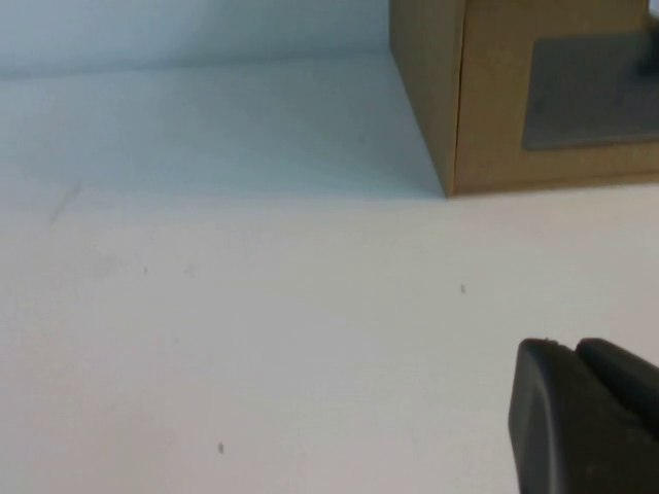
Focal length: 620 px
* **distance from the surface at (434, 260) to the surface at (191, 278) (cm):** 15.0
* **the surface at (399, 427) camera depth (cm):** 28.8
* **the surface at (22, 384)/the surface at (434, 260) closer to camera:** surface at (22, 384)
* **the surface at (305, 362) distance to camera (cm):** 32.2
